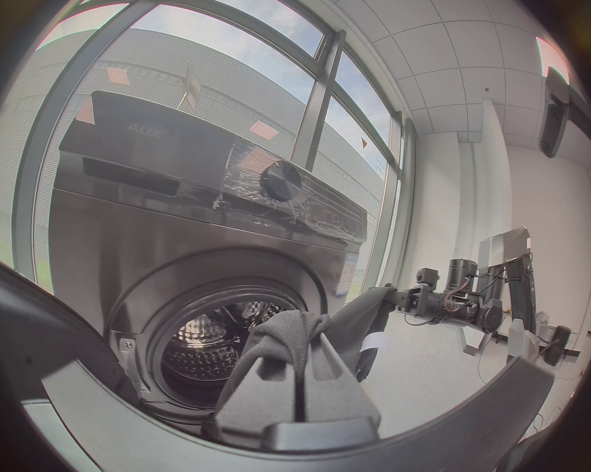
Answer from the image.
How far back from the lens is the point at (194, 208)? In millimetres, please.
165 millimetres
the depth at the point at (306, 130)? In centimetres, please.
95.8 centimetres
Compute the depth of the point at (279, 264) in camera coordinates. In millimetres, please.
264 millimetres
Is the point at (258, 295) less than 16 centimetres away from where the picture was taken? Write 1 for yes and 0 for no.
0
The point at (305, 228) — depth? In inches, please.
10.8 inches
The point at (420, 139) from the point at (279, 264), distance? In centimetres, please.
320.0 centimetres
